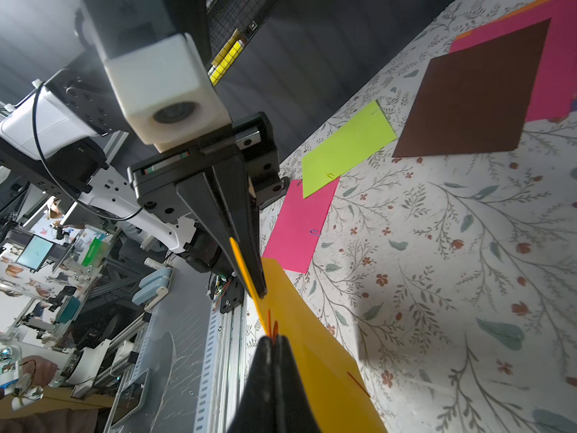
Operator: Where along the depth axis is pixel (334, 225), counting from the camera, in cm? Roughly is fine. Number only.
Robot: 44
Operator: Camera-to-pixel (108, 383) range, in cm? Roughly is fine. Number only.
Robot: 80
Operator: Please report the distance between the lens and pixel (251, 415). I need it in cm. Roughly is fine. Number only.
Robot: 6
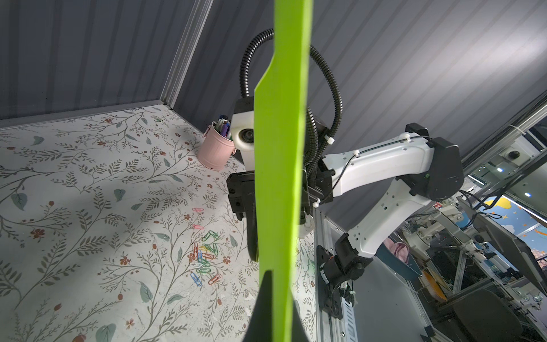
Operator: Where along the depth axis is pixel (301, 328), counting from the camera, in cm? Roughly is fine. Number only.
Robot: 6
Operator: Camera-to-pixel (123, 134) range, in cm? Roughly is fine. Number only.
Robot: 49
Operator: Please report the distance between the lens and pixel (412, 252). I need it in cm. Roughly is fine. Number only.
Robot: 121
